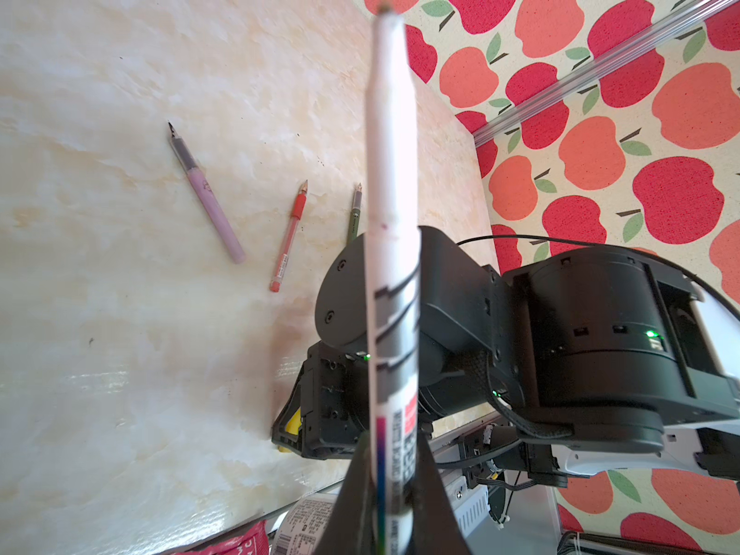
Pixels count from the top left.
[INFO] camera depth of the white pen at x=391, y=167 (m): 0.05
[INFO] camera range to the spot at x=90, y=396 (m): 0.21
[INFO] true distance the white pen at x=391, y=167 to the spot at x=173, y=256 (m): 0.26
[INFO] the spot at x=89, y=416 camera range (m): 0.21
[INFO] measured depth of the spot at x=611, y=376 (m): 0.12
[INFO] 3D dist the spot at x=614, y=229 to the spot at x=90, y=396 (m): 0.92
